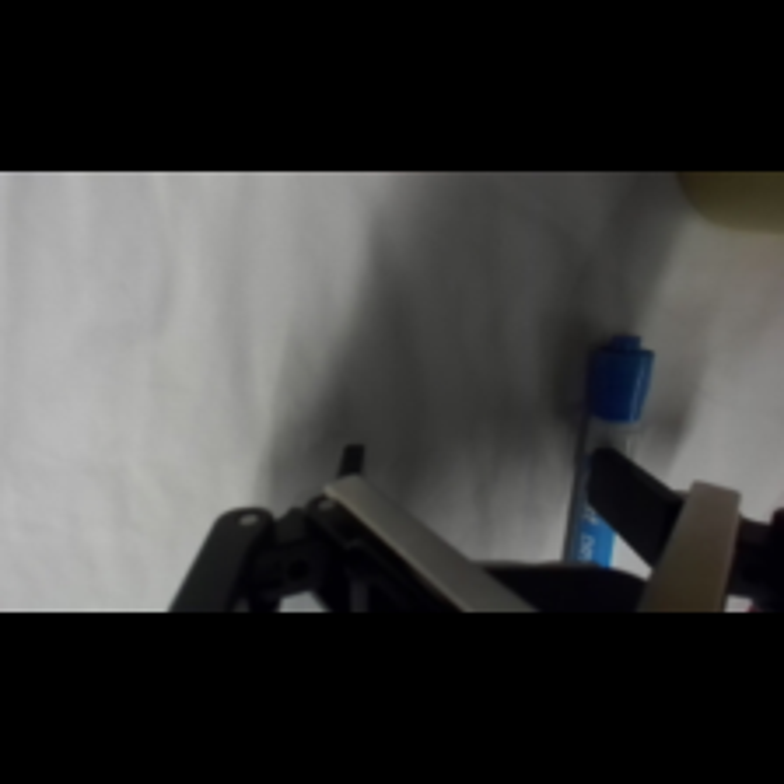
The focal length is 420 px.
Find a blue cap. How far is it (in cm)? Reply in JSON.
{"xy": [621, 372], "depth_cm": 14.5}
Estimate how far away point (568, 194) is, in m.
0.14
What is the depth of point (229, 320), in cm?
15.4
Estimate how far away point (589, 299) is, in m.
0.15
